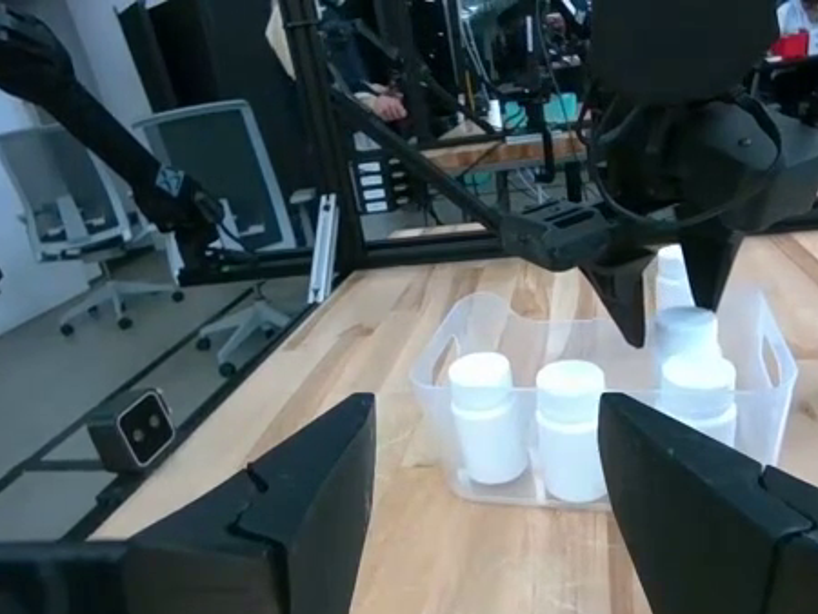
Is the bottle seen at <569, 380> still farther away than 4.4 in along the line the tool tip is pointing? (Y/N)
Y

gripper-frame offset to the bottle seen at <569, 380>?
right: 53 mm, then down: 77 mm, then forward: 182 mm

